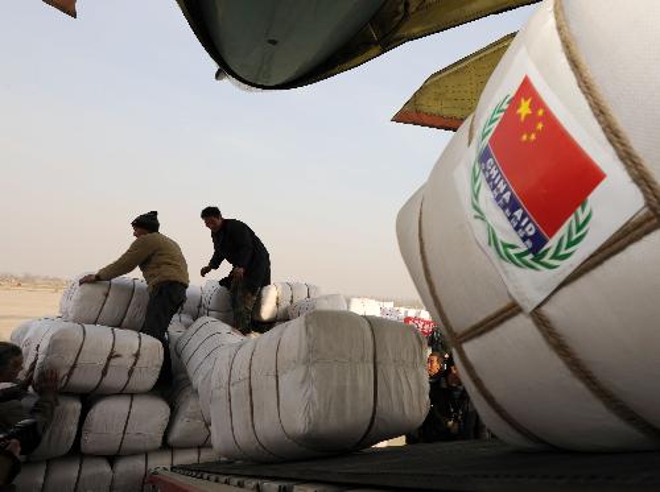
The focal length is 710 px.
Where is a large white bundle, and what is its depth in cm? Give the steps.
Position in the image: (317, 388)
Endpoints: (211, 412), (423, 364)
Span in pixels = sqrt((423 - 211)^2 + (412 - 364)^2) = 217 px
True span: about 96.3 cm
Distance from the camera = focal length * true span / span in pixels = 710 * 96.3 / 217 = 315.1 cm
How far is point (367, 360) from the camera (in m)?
3.162
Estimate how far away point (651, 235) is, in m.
2.096
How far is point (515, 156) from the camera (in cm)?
228.1
